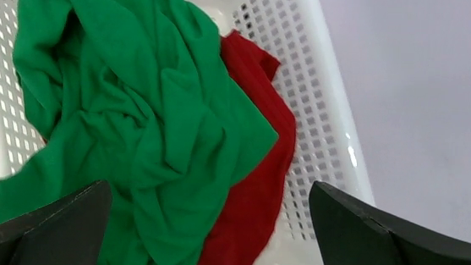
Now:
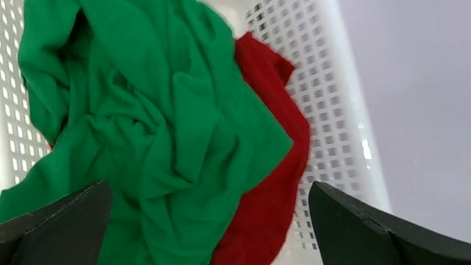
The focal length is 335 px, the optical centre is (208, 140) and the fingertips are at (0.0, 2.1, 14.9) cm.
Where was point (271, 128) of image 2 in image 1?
[258, 121]
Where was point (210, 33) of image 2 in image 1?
[197, 31]
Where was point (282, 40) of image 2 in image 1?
[268, 38]
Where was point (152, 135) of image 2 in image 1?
[142, 129]
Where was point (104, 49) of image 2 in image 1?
[95, 47]
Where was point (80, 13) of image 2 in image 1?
[72, 14]
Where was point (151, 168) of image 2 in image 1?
[142, 160]
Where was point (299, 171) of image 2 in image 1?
[286, 163]
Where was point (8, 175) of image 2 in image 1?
[4, 166]
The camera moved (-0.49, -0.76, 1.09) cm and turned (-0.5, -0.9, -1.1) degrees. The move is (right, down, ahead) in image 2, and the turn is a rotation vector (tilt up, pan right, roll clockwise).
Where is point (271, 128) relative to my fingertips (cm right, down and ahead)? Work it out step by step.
Same point in image 1: (258, 121)
Lens distortion: small
Corrected for the turn = (258, 121) rotated by (0.5, 0.9, 1.1) degrees = (264, 119)
Shift in y = 119 - 128 = -9 px, too small to triangulate
Depth ≈ 26.5 cm
Right of the camera = (x - centre x) · depth / focal length = (271 - 208) · 26.5 / 335 = 5.0 cm
Down from the camera = (y - centre y) · depth / focal length = (128 - 140) · 26.5 / 335 = -0.9 cm
Offset = (right, down, depth) - fingertips = (5.0, -0.9, 26.5) - (0.0, 2.1, 14.9) = (5.0, -3.0, 11.6) cm
Would closing now pinch that exact spot? no
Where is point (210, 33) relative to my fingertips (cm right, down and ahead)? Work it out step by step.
Same point in image 1: (197, 31)
Lens distortion: small
Corrected for the turn = (197, 31) rotated by (0.5, 0.9, 1.1) degrees = (204, 28)
Shift in x = 204 - 210 = -6 px, too small to triangulate
Depth ≈ 24.9 cm
Right of the camera = (x - centre x) · depth / focal length = (210 - 208) · 24.9 / 335 = 0.1 cm
Down from the camera = (y - centre y) · depth / focal length = (33 - 140) · 24.9 / 335 = -8.0 cm
Offset = (right, down, depth) - fingertips = (0.1, -8.0, 24.9) - (0.0, 2.1, 14.9) = (0.1, -10.1, 10.0) cm
Would closing now pinch that exact spot? no
